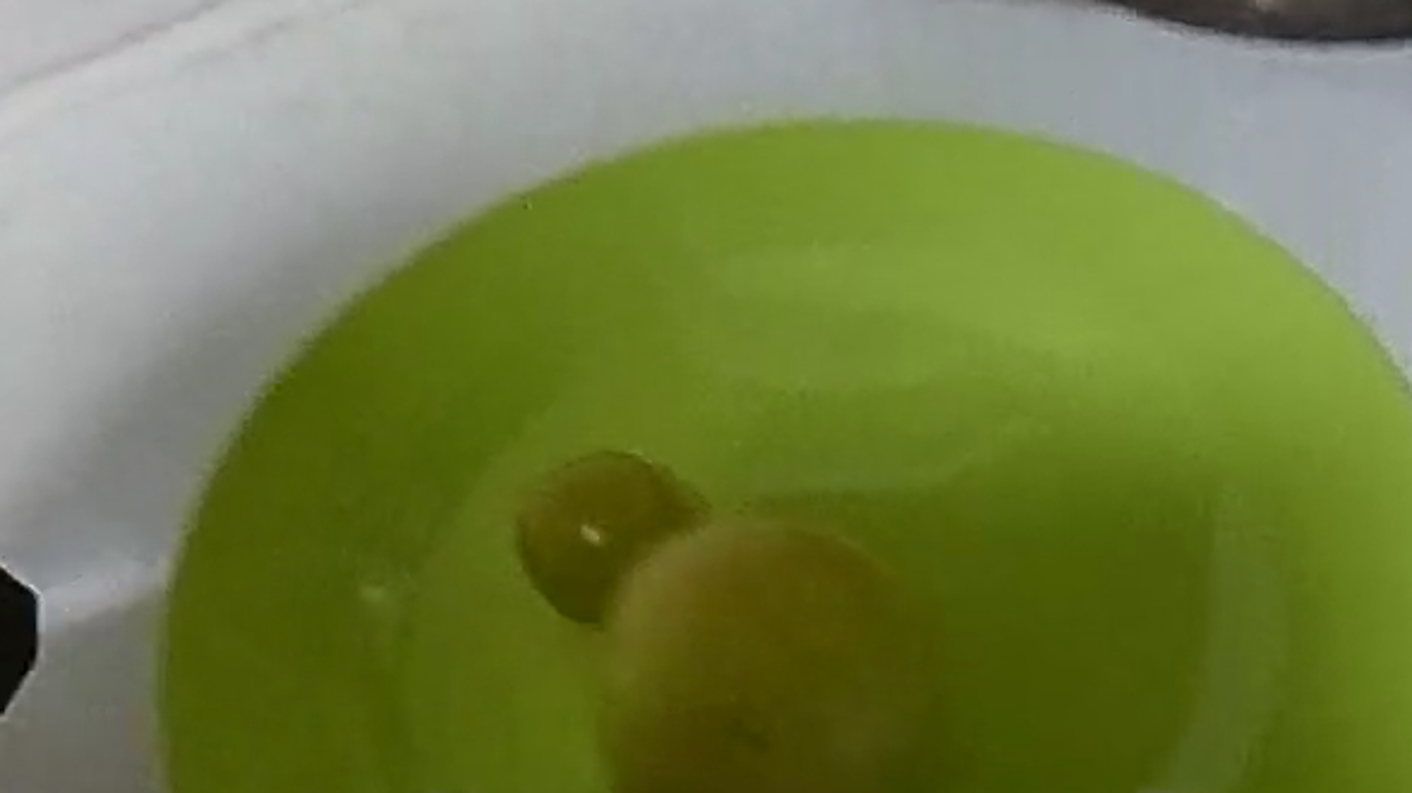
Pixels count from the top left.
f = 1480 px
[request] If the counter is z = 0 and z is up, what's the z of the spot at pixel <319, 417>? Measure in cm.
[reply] 1.7 centimeters
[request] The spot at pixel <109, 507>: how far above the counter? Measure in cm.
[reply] 0.0 centimeters
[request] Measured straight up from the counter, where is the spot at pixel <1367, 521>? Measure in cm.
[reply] 1.7 centimeters
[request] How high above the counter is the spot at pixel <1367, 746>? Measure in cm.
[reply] 1.6 centimeters
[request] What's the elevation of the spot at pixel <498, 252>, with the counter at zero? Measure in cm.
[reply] 1.8 centimeters
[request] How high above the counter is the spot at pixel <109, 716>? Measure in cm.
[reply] 0.0 centimeters
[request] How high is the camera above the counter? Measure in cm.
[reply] 20.7 centimeters
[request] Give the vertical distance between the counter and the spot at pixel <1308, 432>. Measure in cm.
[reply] 1.6 centimeters
